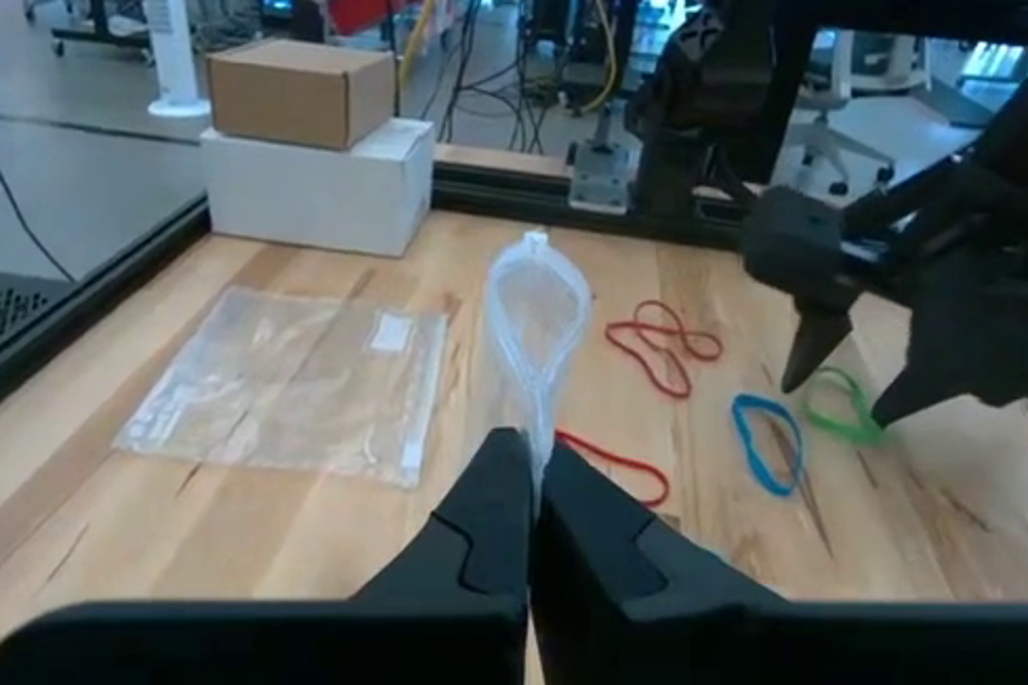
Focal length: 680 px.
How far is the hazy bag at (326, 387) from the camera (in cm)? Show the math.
True size ~ 15.7 cm
Opposite edges: (168, 368), (433, 401)
Size in pixels = sqrt((433 - 168)**2 + (401 - 368)**2) = 267 px
Depth = focal length * true size / size in pixels = 680 * 15.7 / 267 = 40.0 cm
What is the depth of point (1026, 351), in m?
0.28
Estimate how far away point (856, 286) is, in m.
0.33
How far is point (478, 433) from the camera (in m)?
0.37
